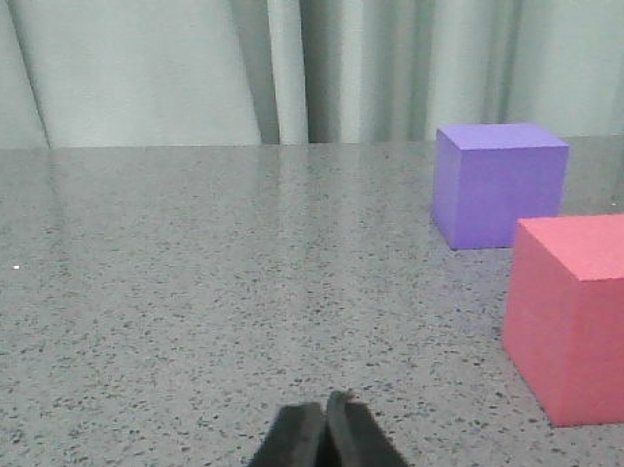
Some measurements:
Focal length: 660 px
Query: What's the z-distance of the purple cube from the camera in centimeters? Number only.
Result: 37
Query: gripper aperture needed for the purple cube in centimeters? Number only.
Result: 8
